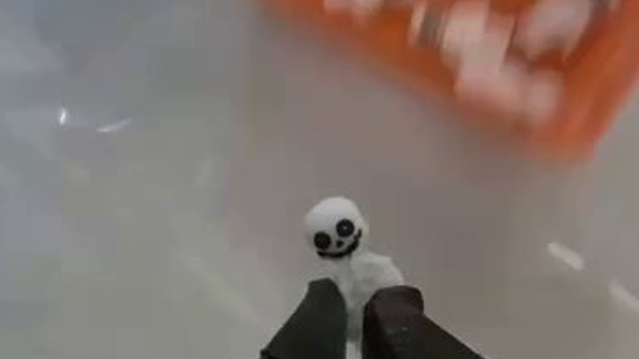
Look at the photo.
Q1. How far does the orange basket at x=489, y=13 lie from the point of view of this shot? No need to be exact. Reply in plain English.
A1. The distance from the camera to the orange basket at x=489, y=13 is 8 in.

Q2. Which is further off, the spot at x=344, y=14 or the spot at x=93, y=20? Reply in plain English.
A2. Of the spot at x=344, y=14 and the spot at x=93, y=20, the more remote from the camera is the spot at x=93, y=20.

Q3. What distance is there between the orange basket at x=489, y=13 and the spot at x=170, y=93? No need to be exact. Reply in plain English.
A3. In the real scene, the orange basket at x=489, y=13 and the spot at x=170, y=93 are separated by 5 in, point to point.

Q4. Depth to the spot at x=254, y=7, please. No need to be exact. Reply in plain English.
A4. Measured from the camera, the spot at x=254, y=7 is 9 in away.

Q5. Length of the straight line joining the spot at x=11, y=347 and the spot at x=209, y=191? No need to be exact. Reply in plain English.
A5. In the real scene, the spot at x=11, y=347 and the spot at x=209, y=191 are separated by 4 in, point to point.

Q6. does the camera sit more than 22 in from the spot at x=170, y=93
A6. Nope.

Q7. I want to know how far the spot at x=228, y=170 is from the camera. No need to be exact. Reply in plain English.
A7. Looking through the camera, the spot at x=228, y=170 is about 9 in away.

